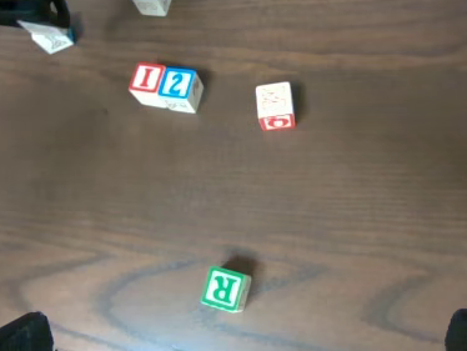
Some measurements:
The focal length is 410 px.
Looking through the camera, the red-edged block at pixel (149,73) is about 376 mm away.
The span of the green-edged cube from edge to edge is 32 mm.
